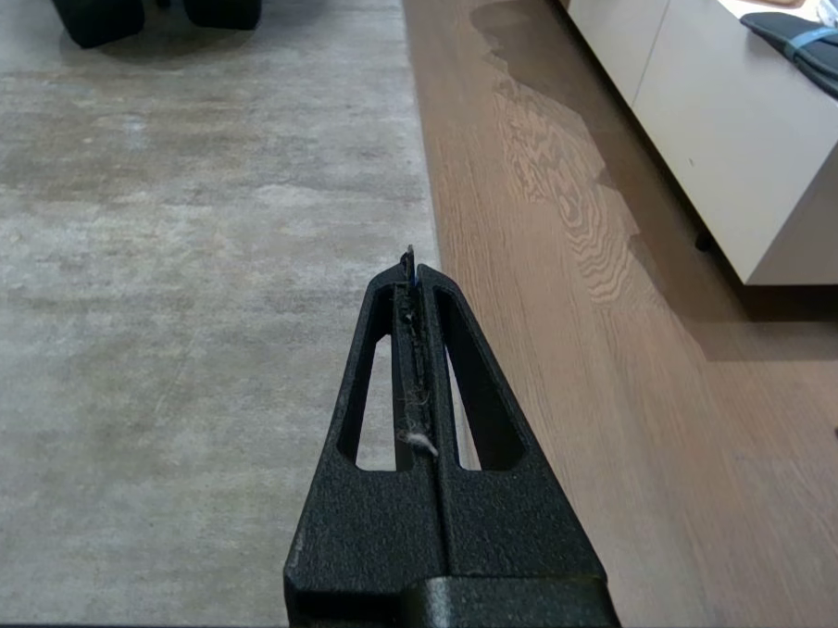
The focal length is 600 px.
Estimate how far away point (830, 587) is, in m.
0.749
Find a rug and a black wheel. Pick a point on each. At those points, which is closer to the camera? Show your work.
Rug: pixel (85, 235), depth ~ 119.4 cm
Black wheel: pixel (233, 4), depth ~ 182.6 cm
Depths: 119.4 < 182.6
Closer to the camera: rug
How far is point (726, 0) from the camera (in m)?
1.007
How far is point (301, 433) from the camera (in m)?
0.896
